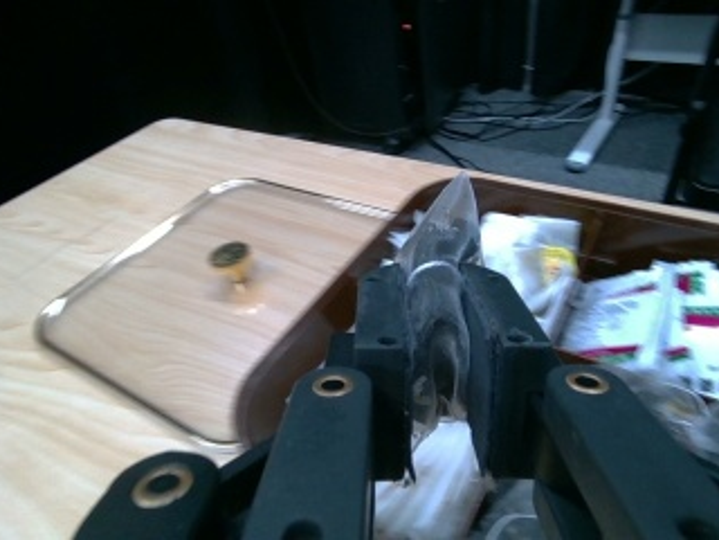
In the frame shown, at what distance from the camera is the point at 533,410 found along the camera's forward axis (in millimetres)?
73

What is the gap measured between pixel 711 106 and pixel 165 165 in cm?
100.0

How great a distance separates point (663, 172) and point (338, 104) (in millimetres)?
1078

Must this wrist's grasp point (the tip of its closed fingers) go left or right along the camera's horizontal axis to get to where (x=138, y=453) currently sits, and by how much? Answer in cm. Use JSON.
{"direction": "left", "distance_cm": 14.9}

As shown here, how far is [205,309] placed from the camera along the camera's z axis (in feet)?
1.28

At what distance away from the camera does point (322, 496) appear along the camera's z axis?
0.163ft

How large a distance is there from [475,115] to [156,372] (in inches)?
71.40

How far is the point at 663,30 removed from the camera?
154.8cm

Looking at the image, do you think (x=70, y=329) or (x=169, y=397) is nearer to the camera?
(x=169, y=397)

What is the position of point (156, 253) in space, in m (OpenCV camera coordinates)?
(-0.186, -0.015, 0.459)

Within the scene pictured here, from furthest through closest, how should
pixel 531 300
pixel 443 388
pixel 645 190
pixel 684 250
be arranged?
pixel 645 190, pixel 684 250, pixel 531 300, pixel 443 388

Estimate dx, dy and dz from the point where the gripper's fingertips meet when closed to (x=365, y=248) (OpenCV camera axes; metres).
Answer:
(-0.011, -0.020, 0.207)

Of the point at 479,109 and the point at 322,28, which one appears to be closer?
the point at 322,28

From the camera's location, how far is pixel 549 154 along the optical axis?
64.57 inches

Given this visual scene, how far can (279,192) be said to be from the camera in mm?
509

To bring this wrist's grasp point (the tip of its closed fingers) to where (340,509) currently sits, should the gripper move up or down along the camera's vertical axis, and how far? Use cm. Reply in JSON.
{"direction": "down", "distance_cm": 1.7}

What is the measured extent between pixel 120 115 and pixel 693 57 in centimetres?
175.0

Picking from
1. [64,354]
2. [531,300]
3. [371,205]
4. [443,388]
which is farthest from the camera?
[371,205]

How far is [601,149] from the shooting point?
163.7cm

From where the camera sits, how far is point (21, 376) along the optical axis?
0.37 m

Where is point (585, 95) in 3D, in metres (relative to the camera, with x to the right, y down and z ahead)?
(0.925, -0.714, 1.940)

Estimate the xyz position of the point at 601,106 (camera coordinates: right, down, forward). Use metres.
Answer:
(0.910, -0.614, 1.779)

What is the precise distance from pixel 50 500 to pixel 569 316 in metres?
0.33

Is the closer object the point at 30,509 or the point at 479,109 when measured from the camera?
the point at 30,509

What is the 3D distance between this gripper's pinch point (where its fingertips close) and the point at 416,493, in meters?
0.13

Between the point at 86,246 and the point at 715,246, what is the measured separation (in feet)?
1.72

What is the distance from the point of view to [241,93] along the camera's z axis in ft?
5.16
